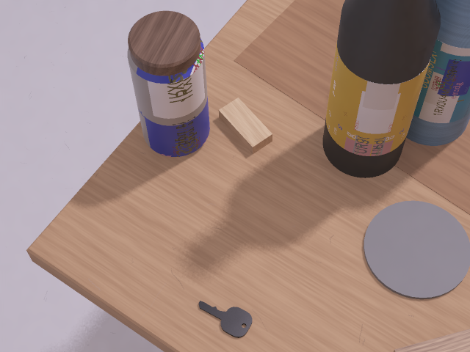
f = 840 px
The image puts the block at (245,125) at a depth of 31.7 in.
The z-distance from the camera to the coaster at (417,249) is 29.5 in.
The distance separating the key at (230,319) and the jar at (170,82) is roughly 8.2 in.
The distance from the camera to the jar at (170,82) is 27.4 in.
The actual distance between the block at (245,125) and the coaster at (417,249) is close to 7.8 in.
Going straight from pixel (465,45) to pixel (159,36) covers 9.7 in.
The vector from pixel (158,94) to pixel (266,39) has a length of 8.0 in.
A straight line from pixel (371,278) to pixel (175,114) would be 8.8 in long.
